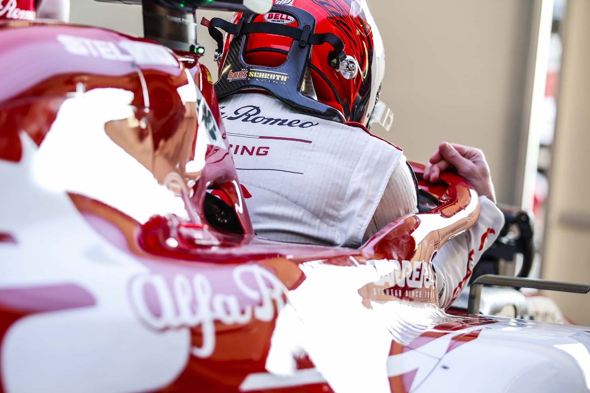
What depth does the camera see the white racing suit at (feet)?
~5.8 ft
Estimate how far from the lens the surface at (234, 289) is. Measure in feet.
~4.1 ft
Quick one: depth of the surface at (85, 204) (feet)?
~3.9 ft
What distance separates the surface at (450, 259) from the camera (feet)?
~6.7 ft
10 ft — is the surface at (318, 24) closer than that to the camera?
Yes
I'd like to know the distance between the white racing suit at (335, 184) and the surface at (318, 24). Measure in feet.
~1.0 ft
